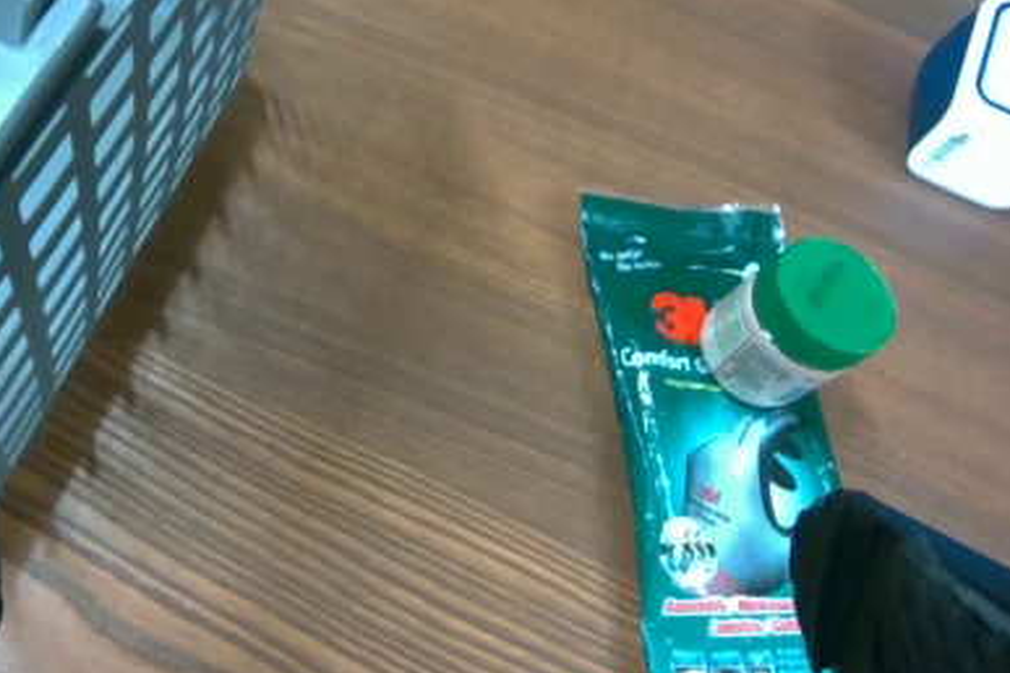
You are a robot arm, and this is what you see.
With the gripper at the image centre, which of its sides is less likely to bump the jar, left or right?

left

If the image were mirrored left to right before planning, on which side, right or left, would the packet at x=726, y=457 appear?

left

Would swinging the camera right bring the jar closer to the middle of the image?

yes

